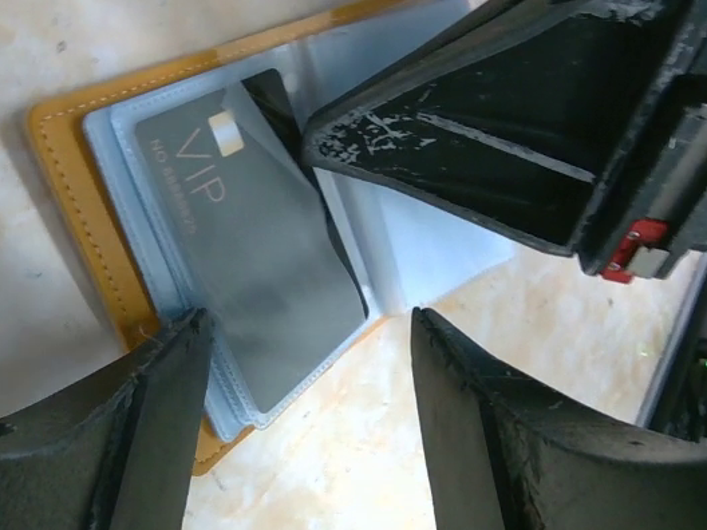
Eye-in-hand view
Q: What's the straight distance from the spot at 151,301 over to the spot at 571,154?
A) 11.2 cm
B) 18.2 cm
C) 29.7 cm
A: A
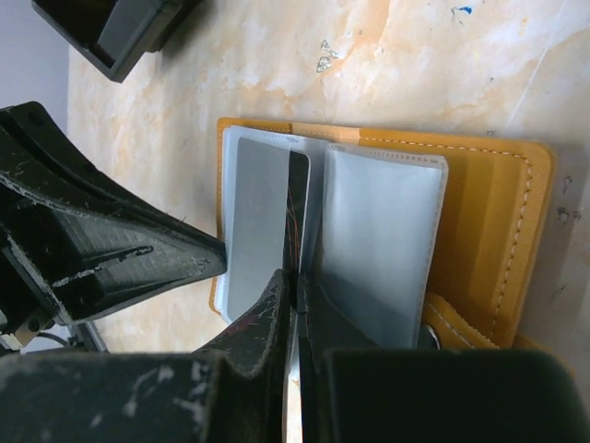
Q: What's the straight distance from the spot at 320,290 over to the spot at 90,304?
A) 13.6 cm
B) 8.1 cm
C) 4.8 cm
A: A
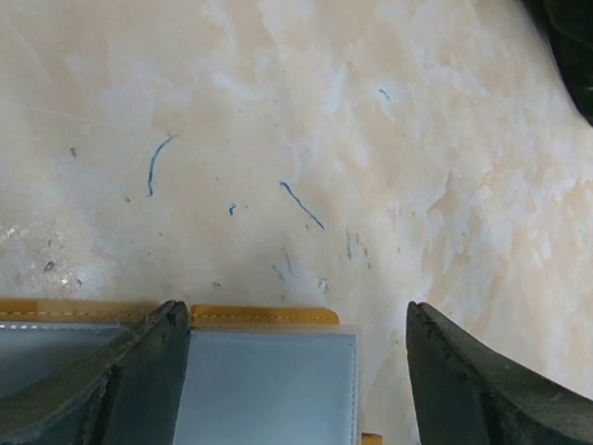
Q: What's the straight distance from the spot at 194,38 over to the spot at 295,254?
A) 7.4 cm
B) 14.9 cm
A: A
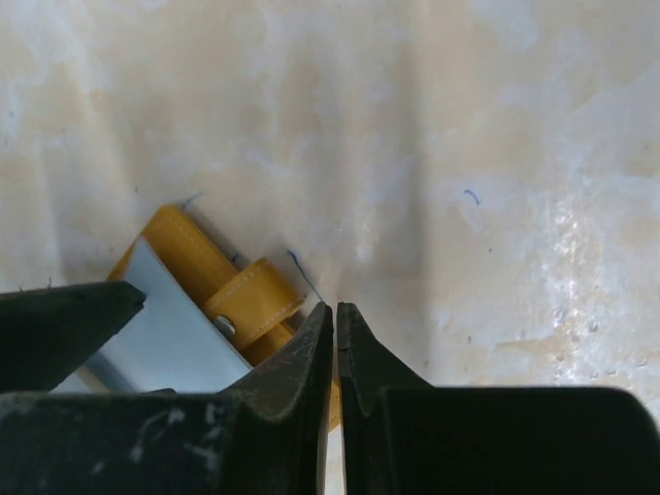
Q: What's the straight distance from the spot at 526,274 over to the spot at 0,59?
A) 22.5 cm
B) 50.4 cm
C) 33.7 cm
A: A
